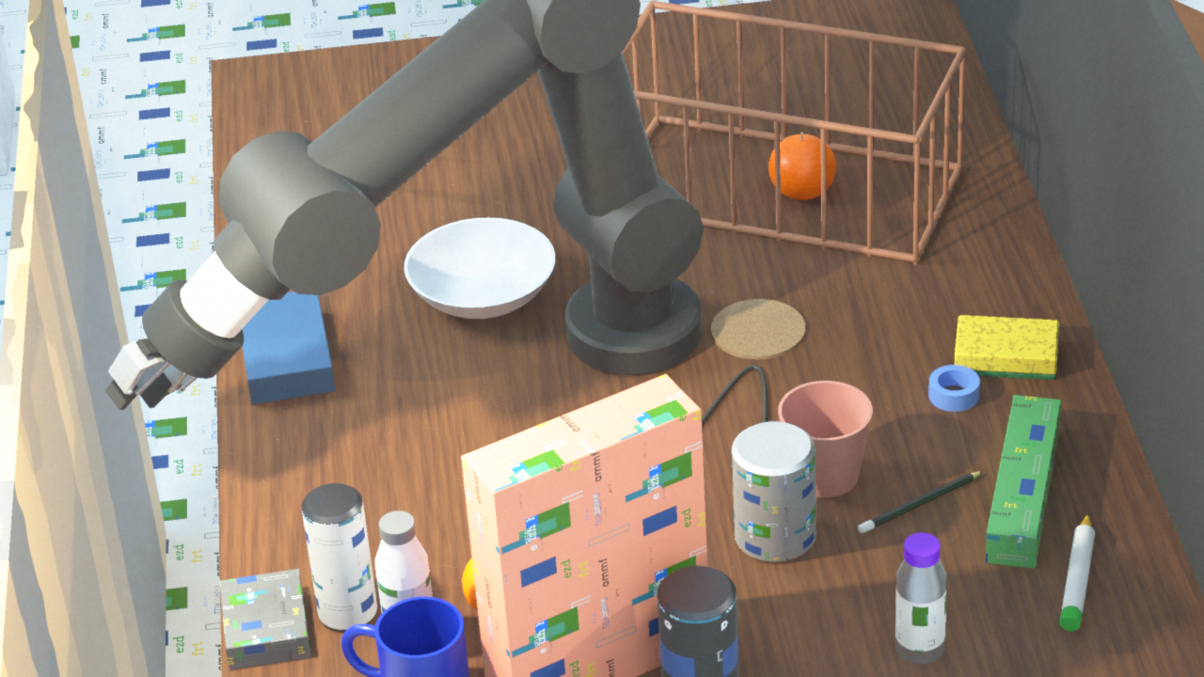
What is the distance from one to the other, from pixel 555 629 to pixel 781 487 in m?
0.263

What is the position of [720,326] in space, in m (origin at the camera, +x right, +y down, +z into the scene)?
(0.119, -0.012, 2.878)

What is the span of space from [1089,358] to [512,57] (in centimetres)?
67.1

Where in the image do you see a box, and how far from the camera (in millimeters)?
(1023, 482), 2615 millimeters

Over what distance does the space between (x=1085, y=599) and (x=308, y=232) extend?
0.753m

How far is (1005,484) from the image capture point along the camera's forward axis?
8.578 feet

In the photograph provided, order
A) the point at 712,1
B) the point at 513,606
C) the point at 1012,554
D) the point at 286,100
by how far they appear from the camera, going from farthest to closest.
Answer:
1. the point at 712,1
2. the point at 286,100
3. the point at 1012,554
4. the point at 513,606

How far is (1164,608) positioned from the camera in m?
2.529

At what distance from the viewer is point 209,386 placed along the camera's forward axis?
4016 millimetres

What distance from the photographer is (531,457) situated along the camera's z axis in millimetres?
2324

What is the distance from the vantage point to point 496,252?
2.979 m

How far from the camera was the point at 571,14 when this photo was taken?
8.374 ft

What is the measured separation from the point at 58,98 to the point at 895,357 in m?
0.971

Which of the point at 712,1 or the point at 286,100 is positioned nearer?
the point at 286,100

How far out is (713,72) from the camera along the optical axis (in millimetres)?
3257

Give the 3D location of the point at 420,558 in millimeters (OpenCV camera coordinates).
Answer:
(-155, 188, 2472)

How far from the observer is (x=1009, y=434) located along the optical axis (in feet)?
8.759

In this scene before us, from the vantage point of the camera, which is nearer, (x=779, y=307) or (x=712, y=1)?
(x=779, y=307)
